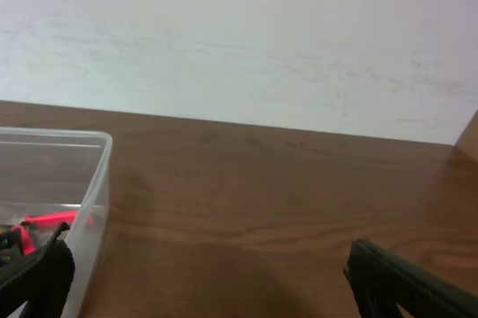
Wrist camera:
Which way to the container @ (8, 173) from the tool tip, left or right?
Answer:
left
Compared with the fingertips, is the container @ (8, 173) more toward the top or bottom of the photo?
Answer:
top
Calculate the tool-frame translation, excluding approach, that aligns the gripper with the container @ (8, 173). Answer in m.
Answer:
0.237 to the left / 0.085 down
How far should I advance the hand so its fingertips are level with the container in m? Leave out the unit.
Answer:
0.226
